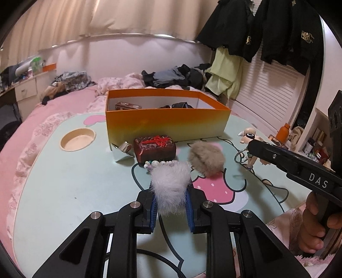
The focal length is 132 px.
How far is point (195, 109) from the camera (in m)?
0.209
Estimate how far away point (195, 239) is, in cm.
10.6
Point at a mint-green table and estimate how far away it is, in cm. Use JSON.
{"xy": [71, 186], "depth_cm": 12.8}
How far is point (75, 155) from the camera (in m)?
0.172
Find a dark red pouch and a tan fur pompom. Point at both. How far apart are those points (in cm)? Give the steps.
Dark red pouch: at (154, 147), depth ≈ 17.7 cm
Tan fur pompom: at (206, 159), depth ≈ 17.2 cm
Difference in the image plane ≈ 7.2 cm
Depth difference = 17.7 − 17.2 = 0.5 cm
Distance = √(difference in the image plane² + depth difference²) = √(7.2² + 0.5²) = 7.2 cm
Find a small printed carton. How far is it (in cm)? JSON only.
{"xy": [127, 106], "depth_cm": 24.2}
